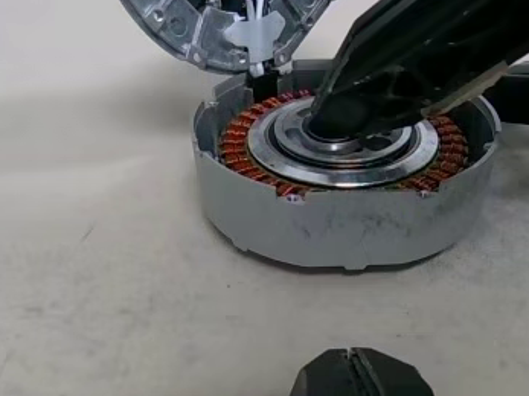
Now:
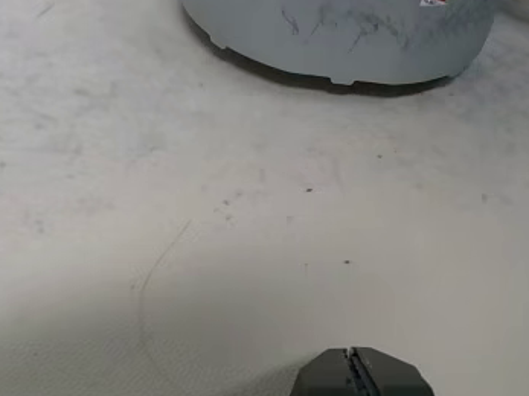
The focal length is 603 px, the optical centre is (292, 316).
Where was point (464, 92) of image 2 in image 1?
[470, 252]
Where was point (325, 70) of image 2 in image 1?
[338, 261]
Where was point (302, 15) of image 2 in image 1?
[311, 223]
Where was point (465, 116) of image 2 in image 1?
[475, 278]
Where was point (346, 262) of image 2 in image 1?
out of view
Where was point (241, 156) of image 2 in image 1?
[271, 356]
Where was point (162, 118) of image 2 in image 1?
[197, 327]
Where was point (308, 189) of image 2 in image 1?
hidden
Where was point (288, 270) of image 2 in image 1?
out of view
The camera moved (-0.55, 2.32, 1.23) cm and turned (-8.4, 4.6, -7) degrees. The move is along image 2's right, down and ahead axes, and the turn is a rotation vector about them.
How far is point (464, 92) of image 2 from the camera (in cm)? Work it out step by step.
In image 1: (470, 252)
Lens distortion: small
Corrected for the turn = (470, 252) rotated by (8.4, -4.6, 7) degrees = (434, 183)
Parallax in y = 183 − 92 = 91 px
Pixels from centre = 183 − 316 = -133 px
Depth = (focal length × move down − pixels from centre × move ahead) / parallax = (603 × 2.32 − (-133) × 1.23) / 91 = (1398.96 − (-163.59)) / 91 = 1562.55 / 91 = 17.2 cm
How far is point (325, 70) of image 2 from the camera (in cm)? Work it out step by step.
In image 1: (338, 261)
Lens distortion: small
Corrected for the turn = (338, 261) rotated by (8.4, -4.6, 7) degrees = (302, 174)
Parallax in y = 174 − 70 = 104 px
Pixels from centre = 174 − 316 = -142 px
Depth = (focal length × move down − pixels from centre × move ahead) / parallax = (603 × 2.32 − (-142) × 1.23) / 104 = (1398.96 − (-174.66)) / 104 = 1573.62 / 104 = 15.1 cm
